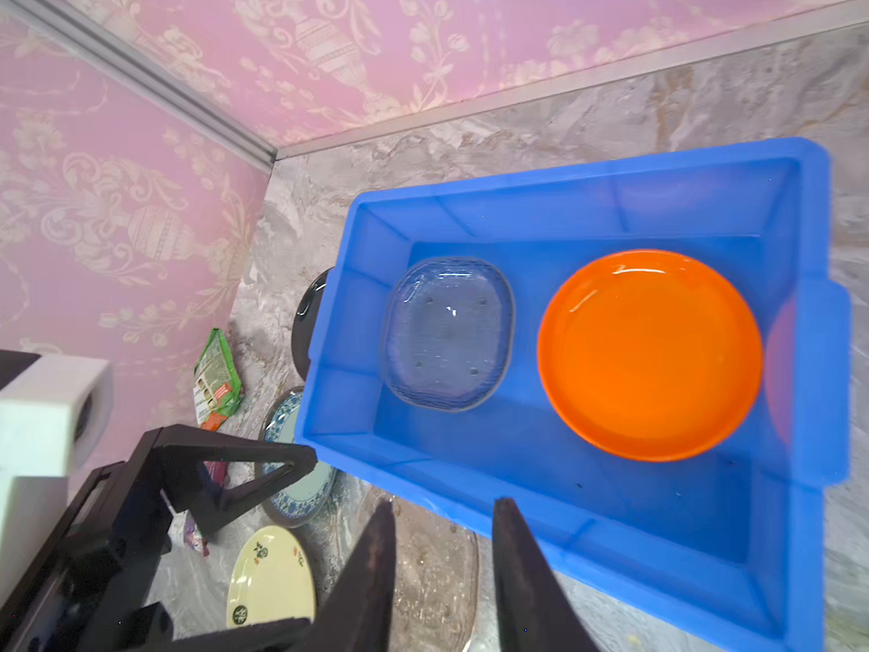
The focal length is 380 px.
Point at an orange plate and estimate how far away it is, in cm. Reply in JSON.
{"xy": [649, 340], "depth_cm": 29.5}
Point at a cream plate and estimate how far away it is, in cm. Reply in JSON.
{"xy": [270, 593], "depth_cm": 44.7}
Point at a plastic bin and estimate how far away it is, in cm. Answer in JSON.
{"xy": [695, 536], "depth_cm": 25.9}
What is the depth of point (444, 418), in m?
0.38
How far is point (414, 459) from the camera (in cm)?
35.5
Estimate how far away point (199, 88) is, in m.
0.63
